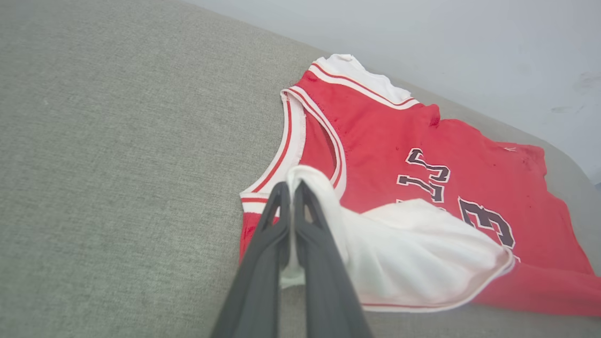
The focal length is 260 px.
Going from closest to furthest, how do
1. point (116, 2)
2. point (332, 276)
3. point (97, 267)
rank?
point (332, 276), point (97, 267), point (116, 2)

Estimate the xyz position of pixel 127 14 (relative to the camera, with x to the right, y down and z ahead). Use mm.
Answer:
(-210, -189, 315)

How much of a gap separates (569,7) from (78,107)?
32.83 inches

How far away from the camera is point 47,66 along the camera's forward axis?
0.758 feet

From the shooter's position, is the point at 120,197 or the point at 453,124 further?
the point at 453,124

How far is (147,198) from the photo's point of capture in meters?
0.191

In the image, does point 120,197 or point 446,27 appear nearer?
point 120,197

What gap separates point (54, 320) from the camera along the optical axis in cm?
14.1

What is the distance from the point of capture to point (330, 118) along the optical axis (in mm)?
296

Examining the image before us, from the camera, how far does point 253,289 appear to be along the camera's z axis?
0.062 meters

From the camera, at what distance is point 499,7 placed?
0.506 meters

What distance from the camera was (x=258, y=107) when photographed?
0.280m

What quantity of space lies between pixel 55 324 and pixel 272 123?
0.217 meters

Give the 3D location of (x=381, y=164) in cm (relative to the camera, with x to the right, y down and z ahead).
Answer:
(8.7, -0.5, 28.3)

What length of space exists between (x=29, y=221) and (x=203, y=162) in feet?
0.380

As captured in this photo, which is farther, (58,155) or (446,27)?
(446,27)

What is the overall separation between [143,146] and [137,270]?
0.098 m

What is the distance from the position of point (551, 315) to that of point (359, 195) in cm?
24.9

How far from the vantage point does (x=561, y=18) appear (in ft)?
1.679

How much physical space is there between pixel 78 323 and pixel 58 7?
0.341 m

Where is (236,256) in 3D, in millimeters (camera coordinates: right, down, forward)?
(-46, 63, 190)

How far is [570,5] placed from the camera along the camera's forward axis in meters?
0.490

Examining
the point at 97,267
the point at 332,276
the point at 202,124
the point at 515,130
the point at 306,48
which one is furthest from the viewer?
the point at 515,130
